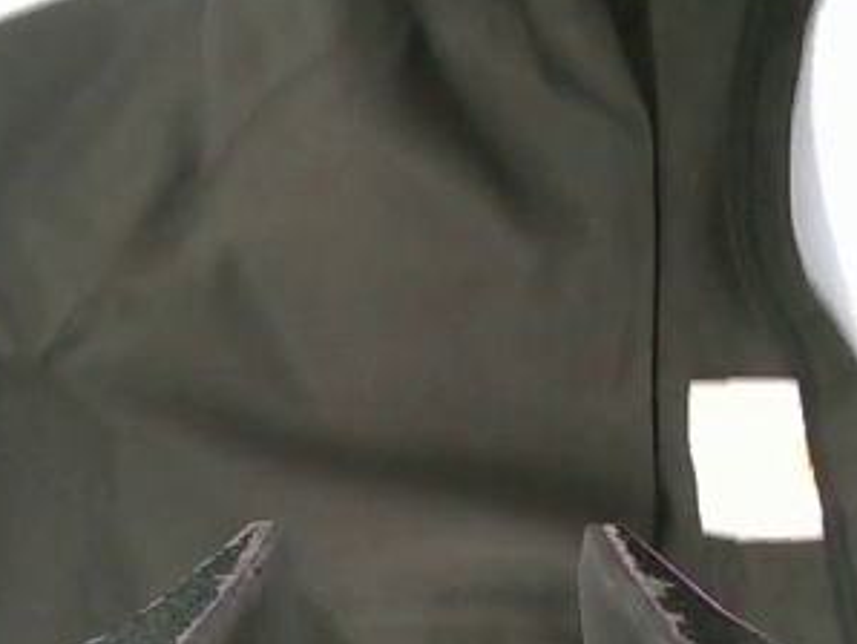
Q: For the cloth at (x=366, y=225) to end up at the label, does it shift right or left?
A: right
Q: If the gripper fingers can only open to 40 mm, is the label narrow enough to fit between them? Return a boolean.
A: true
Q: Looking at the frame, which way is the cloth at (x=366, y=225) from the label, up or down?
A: up
